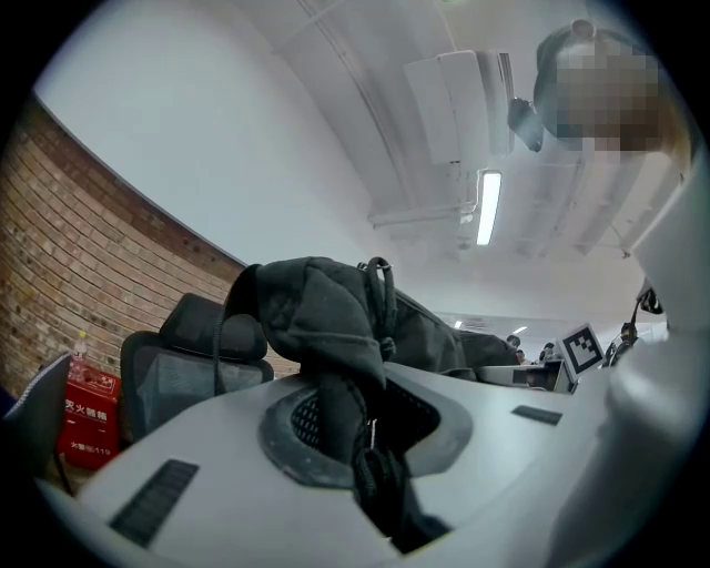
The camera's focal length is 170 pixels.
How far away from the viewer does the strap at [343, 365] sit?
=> 79 millimeters
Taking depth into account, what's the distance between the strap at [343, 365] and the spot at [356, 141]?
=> 1943 millimeters
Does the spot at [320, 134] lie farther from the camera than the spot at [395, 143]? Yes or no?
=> no
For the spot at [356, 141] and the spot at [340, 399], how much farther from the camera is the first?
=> 1306 millimeters
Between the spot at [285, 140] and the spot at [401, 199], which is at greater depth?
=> the spot at [401, 199]
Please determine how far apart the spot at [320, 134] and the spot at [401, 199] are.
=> 1198 millimeters
